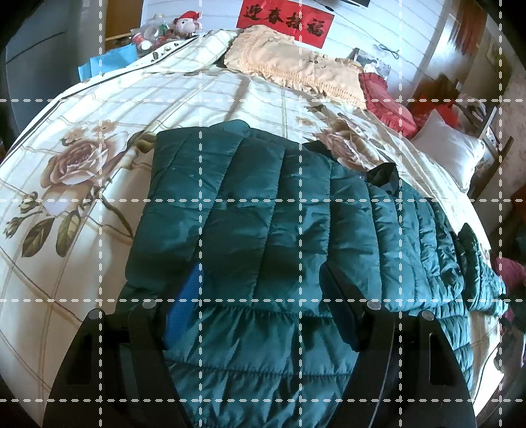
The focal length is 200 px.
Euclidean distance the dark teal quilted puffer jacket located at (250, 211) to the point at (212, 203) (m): 0.03
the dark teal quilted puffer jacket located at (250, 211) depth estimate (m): 0.15
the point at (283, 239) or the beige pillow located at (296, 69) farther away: beige pillow located at (296, 69)
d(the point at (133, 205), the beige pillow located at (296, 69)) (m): 0.82
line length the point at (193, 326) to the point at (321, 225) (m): 0.12
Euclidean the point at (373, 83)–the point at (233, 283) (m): 1.14
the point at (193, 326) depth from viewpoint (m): 0.11
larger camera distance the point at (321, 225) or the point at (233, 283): point at (321, 225)
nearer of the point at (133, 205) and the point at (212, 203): point at (212, 203)
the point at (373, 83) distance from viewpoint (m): 0.77
